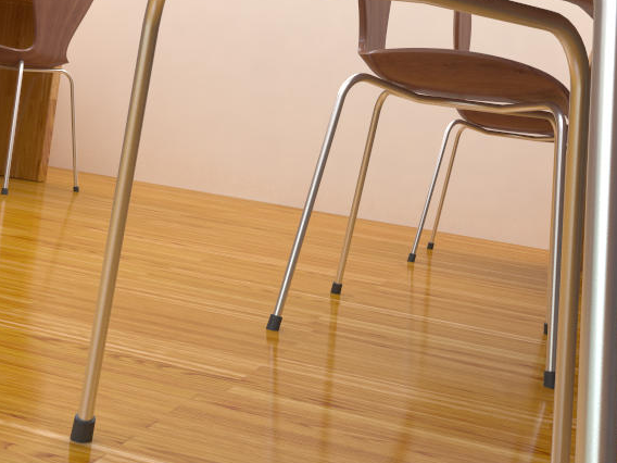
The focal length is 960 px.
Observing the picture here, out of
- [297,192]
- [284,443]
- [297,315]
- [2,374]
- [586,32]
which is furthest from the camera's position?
[297,192]

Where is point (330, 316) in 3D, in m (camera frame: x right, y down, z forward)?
(0.03, 0.13, 1.47)

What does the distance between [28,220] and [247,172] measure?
5.40 ft

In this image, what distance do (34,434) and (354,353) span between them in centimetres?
55

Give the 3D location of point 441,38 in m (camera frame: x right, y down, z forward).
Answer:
(0.47, -0.69, 3.44)

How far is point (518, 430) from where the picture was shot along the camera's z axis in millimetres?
1004

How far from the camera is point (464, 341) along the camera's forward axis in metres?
1.44

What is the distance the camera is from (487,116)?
7.74 feet

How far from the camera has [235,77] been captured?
3629 millimetres

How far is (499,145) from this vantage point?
11.2 feet

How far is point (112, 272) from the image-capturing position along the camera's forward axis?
718mm

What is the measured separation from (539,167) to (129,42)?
1.62m

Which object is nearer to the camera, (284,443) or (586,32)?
(284,443)

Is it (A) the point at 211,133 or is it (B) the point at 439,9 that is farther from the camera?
(A) the point at 211,133

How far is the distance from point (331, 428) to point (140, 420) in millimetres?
180

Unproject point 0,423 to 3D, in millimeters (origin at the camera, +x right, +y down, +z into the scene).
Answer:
(-247, 153, 768)

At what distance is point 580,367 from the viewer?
0.31m

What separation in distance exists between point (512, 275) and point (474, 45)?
1258 mm

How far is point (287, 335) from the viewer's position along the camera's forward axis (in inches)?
50.6

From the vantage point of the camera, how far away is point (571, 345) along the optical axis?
641 mm

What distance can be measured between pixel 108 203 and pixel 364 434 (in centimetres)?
188

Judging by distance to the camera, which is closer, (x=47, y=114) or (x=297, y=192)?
(x=47, y=114)

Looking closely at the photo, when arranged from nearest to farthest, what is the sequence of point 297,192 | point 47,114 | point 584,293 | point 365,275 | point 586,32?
point 584,293
point 365,275
point 47,114
point 586,32
point 297,192
